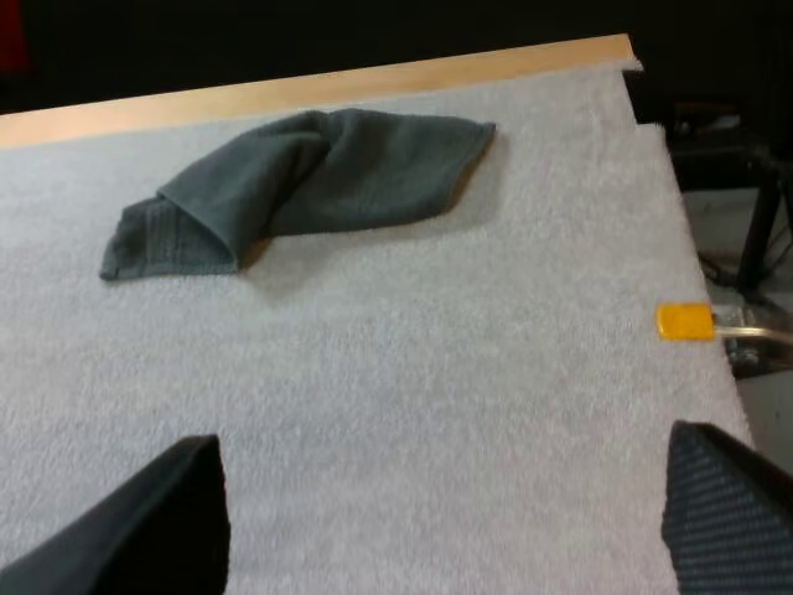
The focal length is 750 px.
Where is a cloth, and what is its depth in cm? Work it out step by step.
Pixel: (345, 170)
Opposite edges: (115, 235), (492, 130)
Size in pixels = √((492 - 115)² + (235 - 130)²) = 391 px
Actual size ≈ 32.1 cm
Depth = focal length · actual size / size in pixels = 750 · 32.1 / 391 = 61.6 cm
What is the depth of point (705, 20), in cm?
72.6
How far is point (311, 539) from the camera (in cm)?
45.0
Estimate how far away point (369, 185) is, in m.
0.607
